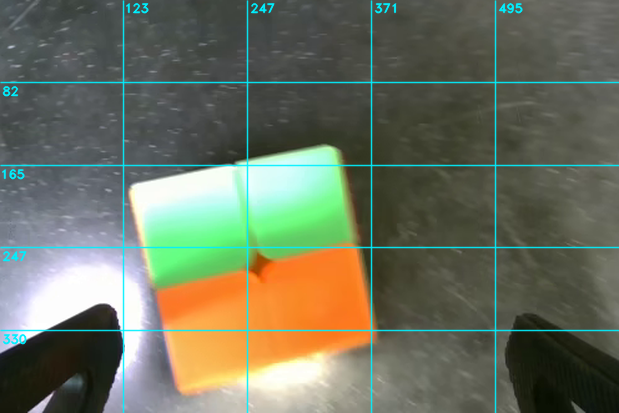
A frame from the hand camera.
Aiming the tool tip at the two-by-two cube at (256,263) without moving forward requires 14 mm to the left and 12 mm up.
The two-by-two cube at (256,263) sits 98 mm from the camera.
